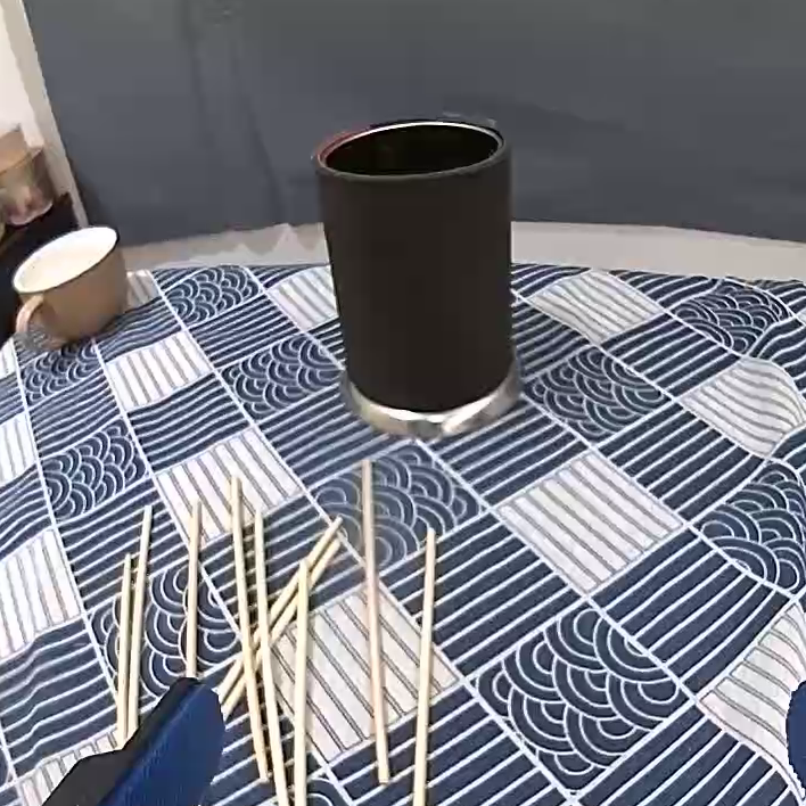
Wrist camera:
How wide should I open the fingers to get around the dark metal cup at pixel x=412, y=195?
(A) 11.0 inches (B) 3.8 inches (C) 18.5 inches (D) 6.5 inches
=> B
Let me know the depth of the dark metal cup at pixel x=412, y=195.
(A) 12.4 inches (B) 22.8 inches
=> A
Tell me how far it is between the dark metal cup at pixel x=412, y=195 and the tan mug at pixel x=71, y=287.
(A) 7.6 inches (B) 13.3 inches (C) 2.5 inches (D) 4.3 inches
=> B
